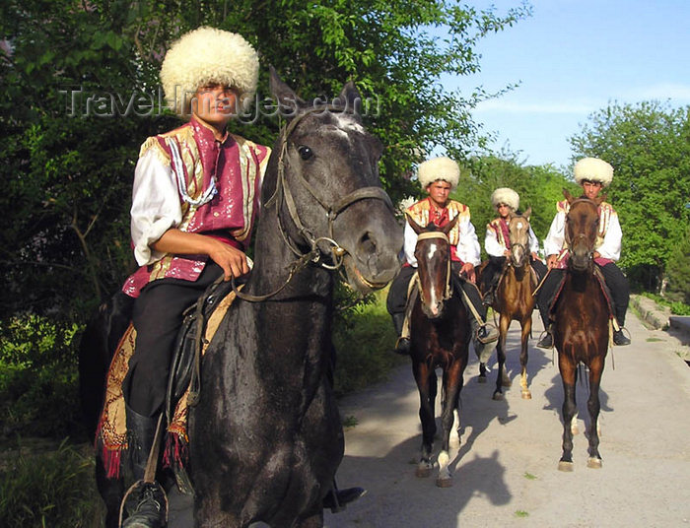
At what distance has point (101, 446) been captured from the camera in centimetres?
379

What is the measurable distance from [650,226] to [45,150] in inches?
1144

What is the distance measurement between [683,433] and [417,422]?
318cm

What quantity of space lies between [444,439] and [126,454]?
4119mm

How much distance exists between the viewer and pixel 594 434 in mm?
7438

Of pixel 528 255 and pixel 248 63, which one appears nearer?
pixel 248 63

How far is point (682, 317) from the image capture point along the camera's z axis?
64.7 ft

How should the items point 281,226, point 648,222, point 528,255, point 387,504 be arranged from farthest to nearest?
point 648,222 → point 528,255 → point 387,504 → point 281,226

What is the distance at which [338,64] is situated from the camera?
8.46 meters

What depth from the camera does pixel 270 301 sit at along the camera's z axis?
3055 mm

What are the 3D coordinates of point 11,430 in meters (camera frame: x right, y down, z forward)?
(-3.41, 1.71, 7.29)

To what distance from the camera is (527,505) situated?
6.23 metres

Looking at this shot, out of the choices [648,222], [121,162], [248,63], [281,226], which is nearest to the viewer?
[281,226]

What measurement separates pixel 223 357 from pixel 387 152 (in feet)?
20.1

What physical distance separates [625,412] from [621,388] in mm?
1625

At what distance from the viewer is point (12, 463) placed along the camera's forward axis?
5.74 metres

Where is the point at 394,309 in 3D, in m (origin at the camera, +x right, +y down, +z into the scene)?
(0.58, 0.53, 8.24)

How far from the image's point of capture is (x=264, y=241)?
10.2ft

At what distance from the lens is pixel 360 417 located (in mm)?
9141

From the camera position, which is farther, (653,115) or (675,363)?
(653,115)

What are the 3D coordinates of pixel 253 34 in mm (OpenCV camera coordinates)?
(-1076, -2703, 8414)

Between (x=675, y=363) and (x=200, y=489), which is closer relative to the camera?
(x=200, y=489)

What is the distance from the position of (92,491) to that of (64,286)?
2.99 metres
